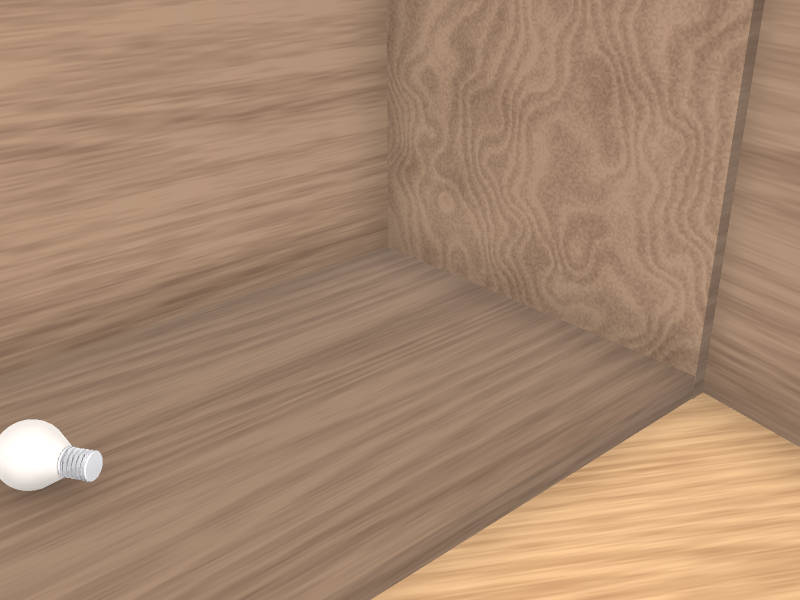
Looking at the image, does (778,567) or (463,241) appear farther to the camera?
(463,241)

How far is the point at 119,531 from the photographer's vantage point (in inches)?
15.22

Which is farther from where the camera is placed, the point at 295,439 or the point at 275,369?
the point at 275,369

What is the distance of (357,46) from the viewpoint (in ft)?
1.970

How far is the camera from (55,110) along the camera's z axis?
0.481 m

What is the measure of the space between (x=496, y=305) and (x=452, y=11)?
0.184 meters

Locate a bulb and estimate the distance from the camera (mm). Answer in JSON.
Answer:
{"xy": [43, 457], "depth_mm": 397}

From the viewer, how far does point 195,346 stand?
21.14 inches

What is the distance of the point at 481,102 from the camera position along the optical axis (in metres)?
0.567

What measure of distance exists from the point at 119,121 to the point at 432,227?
224mm

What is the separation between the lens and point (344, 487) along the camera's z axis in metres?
0.414

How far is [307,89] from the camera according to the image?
1.918ft

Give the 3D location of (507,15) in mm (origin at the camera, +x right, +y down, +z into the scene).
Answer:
(62, -164, 532)

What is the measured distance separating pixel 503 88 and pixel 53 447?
0.322 metres

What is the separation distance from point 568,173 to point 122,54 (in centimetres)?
25.6

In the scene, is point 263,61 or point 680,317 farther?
point 263,61

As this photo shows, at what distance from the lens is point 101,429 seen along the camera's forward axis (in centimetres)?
45.7

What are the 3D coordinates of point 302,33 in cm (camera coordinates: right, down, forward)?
(-6.0, -16.5, 56.9)
